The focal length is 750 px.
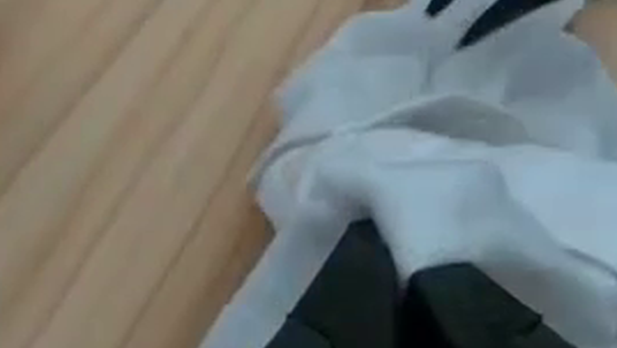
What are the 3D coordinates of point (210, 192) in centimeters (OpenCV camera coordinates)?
(-5.3, 1.0, 40.8)

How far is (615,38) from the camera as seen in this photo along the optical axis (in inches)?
21.28

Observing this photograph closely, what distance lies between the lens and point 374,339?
7.2 centimetres

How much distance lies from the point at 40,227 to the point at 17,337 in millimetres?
57

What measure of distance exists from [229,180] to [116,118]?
7.4cm

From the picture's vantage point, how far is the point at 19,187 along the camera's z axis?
15.38 inches

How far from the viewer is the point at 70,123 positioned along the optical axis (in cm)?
41.8

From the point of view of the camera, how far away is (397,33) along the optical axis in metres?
0.429

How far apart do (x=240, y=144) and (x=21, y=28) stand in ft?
0.495

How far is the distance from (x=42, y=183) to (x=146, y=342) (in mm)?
104

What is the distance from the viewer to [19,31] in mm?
448

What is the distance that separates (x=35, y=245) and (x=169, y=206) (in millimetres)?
68

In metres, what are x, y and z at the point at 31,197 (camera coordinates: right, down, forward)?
(-0.142, 0.011, 0.389)

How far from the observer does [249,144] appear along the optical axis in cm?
43.1

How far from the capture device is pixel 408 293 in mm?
85

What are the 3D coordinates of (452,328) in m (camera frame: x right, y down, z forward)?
(0.014, 0.015, 0.075)

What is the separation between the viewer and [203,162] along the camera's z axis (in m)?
0.419

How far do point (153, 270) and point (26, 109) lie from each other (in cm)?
12.1
